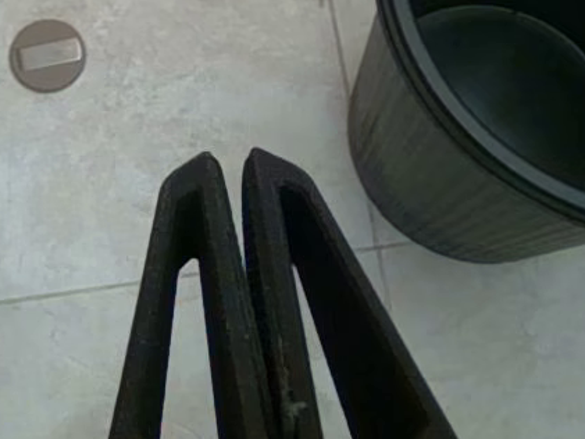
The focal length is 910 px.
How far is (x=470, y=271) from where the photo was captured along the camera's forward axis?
67.3 centimetres

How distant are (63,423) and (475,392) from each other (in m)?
0.291

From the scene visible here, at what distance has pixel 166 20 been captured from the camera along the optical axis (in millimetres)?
705

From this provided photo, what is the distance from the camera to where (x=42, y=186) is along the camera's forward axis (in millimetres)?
662

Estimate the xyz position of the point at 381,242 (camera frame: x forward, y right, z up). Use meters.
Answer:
(0.674, 0.061, -0.017)

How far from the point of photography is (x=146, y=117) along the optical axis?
26.96 inches

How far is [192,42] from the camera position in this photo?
2.306ft

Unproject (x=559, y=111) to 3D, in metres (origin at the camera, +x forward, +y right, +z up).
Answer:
(0.714, 0.196, 0.081)

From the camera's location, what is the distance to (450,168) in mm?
439

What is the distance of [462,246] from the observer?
0.602 m

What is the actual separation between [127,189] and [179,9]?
0.153 metres

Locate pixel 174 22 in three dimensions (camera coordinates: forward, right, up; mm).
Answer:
(705, -95, 154)

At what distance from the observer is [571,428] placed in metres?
0.661

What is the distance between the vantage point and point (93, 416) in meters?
0.630
